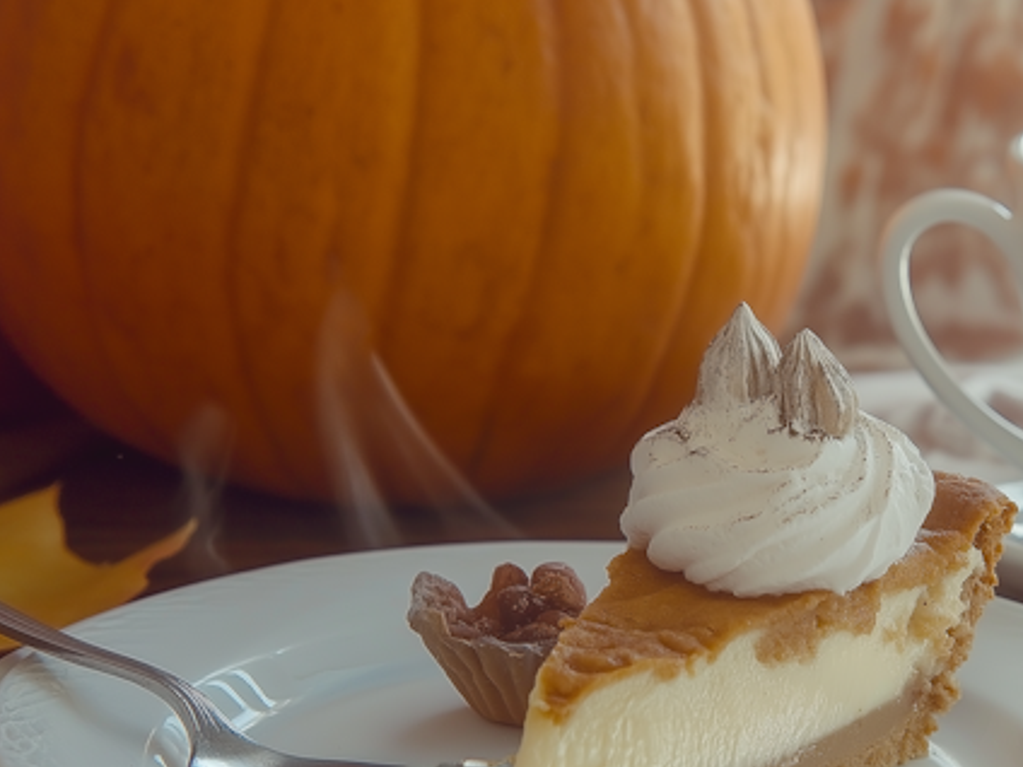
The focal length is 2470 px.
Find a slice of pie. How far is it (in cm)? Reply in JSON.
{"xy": [751, 662], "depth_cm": 43.4}
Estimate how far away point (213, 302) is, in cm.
51.7
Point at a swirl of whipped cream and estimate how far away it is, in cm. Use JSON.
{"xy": [775, 476], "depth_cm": 43.4}
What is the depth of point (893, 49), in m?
0.707
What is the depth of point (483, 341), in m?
0.527
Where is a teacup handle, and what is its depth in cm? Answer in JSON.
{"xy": [927, 350], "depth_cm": 54.8}
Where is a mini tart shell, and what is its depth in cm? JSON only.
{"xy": [478, 662], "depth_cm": 44.5}
